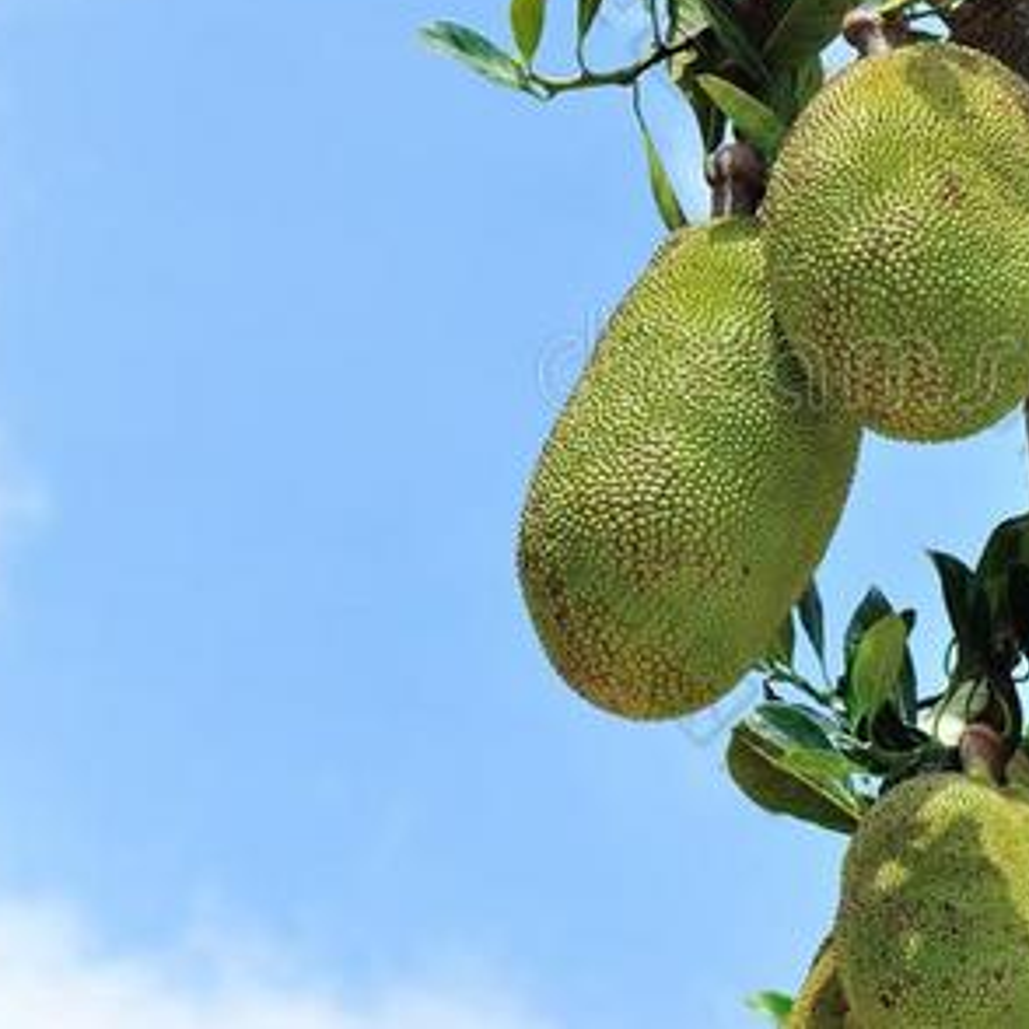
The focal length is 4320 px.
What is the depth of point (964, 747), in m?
3.196
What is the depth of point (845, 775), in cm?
321.2
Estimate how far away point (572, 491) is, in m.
3.026
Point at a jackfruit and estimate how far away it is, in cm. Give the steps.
Pixel: (680, 488)
Opposite edges: (631, 715), (740, 222)
Size in the image = √((740 - 631)² + (715 - 222)²) = 505 px
Real size ≈ 35.3 cm
Distance from the camera = focal length · real size / size in the image = 4320 · 35.3 / 505 = 302.0 cm
